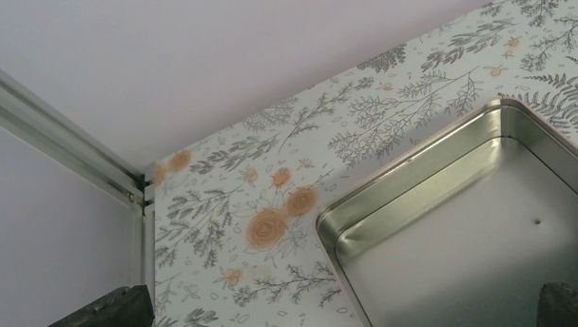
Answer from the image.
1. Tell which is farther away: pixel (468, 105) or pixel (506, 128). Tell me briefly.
Farther: pixel (468, 105)
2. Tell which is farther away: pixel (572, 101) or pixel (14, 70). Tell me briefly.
Farther: pixel (14, 70)
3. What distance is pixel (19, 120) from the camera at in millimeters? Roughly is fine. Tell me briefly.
Around 412 millimetres.
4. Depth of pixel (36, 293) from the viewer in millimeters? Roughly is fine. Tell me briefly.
It's about 364 millimetres away.
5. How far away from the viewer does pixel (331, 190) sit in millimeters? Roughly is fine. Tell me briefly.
The camera is 381 millimetres from pixel (331, 190).
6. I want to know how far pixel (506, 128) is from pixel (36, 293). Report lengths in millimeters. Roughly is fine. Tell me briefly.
I get 406 millimetres.
